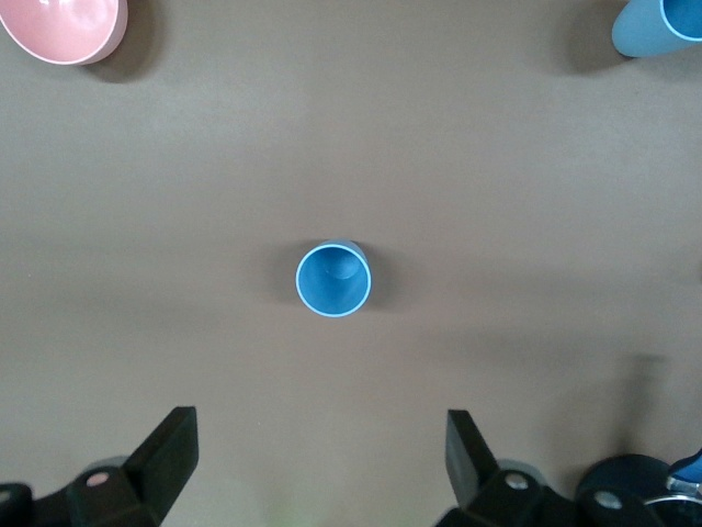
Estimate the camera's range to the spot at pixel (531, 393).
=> It's about 0.573 meters away.
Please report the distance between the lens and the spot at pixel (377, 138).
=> It's 0.510 meters away.
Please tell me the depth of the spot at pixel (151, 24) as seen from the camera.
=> Roughly 0.496 meters from the viewpoint.
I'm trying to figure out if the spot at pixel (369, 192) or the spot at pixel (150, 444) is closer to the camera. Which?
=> the spot at pixel (150, 444)
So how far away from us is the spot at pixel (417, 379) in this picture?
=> 0.577 meters or so.
